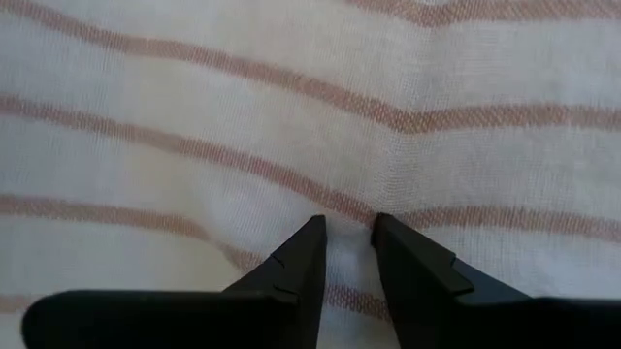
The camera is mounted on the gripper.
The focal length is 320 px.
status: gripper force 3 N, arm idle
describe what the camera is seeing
Two black gripper fingers are over a pale cloth with reddish-brown stripes that fills the view.
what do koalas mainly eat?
eucalyptus leaves
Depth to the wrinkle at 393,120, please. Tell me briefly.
Approximately 10.1 cm.
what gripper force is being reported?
The reported gripper force is 3 N.
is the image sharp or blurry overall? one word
Blurry
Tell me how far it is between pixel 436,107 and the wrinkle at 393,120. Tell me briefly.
Around 1.4 cm, point to point.
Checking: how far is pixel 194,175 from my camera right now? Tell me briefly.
About 11.5 cm from the camera.
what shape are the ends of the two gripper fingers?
angular, tapering towards the tips
